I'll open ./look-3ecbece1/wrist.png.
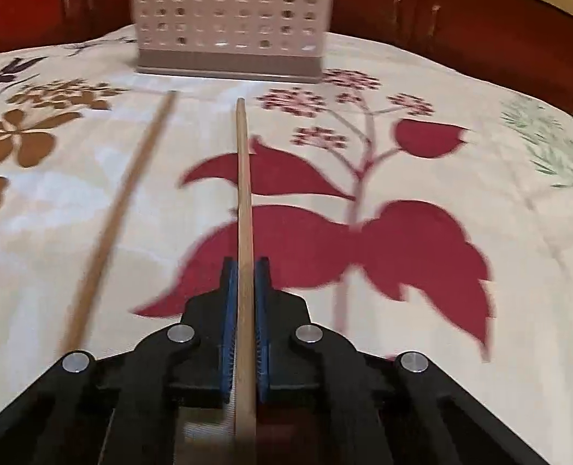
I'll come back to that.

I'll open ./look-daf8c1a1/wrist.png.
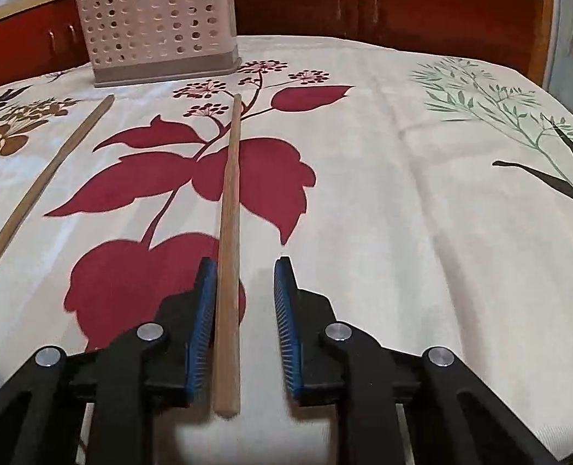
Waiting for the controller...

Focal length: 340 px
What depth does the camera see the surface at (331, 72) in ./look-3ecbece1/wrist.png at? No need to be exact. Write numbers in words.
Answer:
Thirty-one centimetres
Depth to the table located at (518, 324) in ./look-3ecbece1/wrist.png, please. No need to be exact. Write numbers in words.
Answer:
Twelve centimetres
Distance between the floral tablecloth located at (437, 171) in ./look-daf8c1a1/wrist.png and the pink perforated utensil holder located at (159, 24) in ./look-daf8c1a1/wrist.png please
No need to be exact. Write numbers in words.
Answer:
Thirty centimetres
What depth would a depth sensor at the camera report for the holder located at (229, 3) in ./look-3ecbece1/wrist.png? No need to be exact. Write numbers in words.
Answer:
Twenty-three centimetres
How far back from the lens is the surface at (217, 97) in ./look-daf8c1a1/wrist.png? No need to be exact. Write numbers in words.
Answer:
Twenty-eight centimetres
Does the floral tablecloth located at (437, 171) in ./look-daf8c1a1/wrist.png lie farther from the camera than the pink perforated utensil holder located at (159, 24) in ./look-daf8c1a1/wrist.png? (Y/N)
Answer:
N
